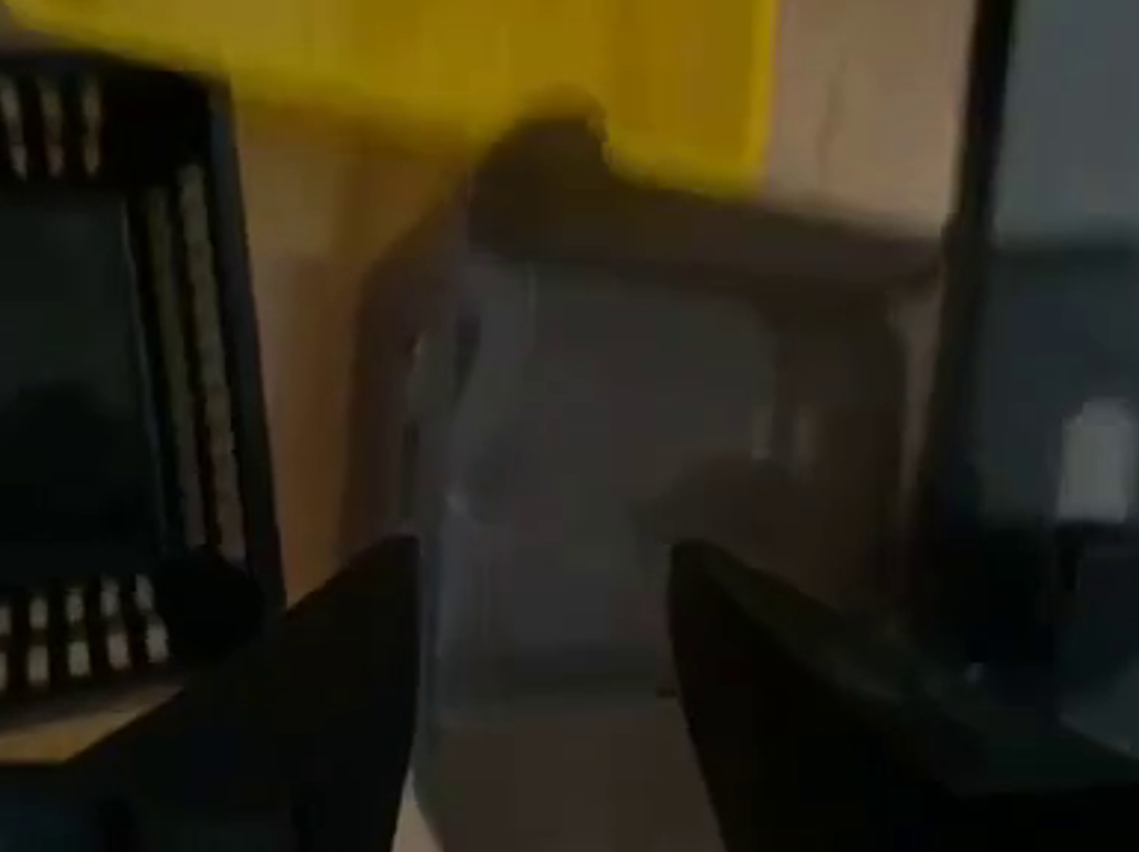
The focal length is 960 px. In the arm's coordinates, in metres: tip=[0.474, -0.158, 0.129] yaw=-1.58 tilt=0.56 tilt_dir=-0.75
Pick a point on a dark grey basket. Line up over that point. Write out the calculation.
Dark grey basket: at (661, 477)
Going straight down, the gripper lands at: (311, 531)
Offset right in the picture ≈ 0.097 m
Offset up in the picture ≈ 0.012 m
Picture right, in the arm's axes = (cos(yaw), sin(yaw)) = (cos(-1.58), sin(-1.58)) = (-0.009, -1.000)
Picture up, in the arm's axes = (-sin(yaw), cos(yaw)) = (1.000, -0.009)
Move = offset right × picture right + offset up × picture up = 0.097 × (-0.009, -1.000) + 0.012 × (1.000, -0.009) = (0.011, -0.097) m
Goal = tip + move = (0.474, -0.158) + (0.011, -0.097) = (0.485, -0.255) m
Distance to move = √(0.011² + (-0.097)²) = 0.098 m
Lined up to begin with (within 0.02 m)? 0.098 ≥ 0.02, so no
